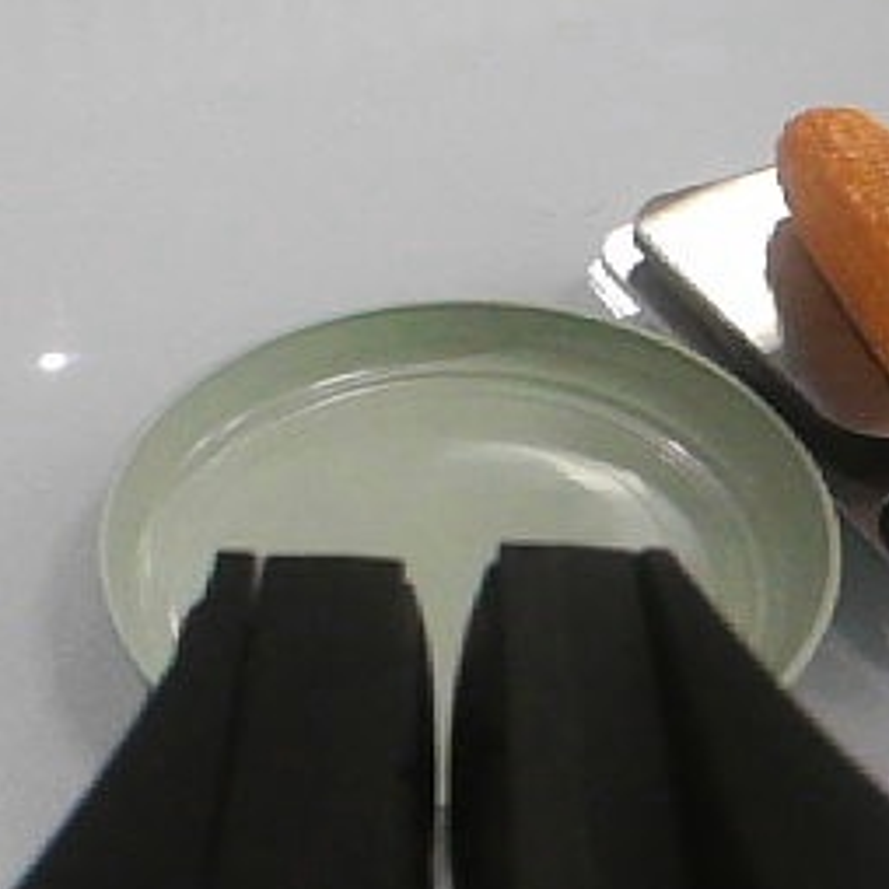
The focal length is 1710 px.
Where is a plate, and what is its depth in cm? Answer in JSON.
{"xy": [449, 432], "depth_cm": 52.5}
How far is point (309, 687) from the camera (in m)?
0.10
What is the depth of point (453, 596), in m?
0.47
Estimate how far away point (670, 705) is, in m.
0.10
